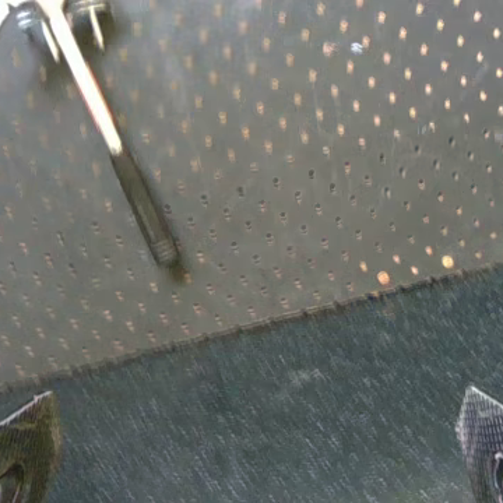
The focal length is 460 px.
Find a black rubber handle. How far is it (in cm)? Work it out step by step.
Location: (147, 214)
Endpoints: (120, 153), (172, 266)
Apparent span = √((172 − 120)² + (266 − 153)²) = 124 px
Physical span ≈ 8.5 cm
Depth = focal length × physical span ÷ apparent span = 460 × 8.5 ÷ 124 = 31.5 cm
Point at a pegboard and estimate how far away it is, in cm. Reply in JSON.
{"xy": [387, 144], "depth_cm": 31.7}
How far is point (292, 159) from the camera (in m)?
0.31
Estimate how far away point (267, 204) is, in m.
0.32
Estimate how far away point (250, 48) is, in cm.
28.7
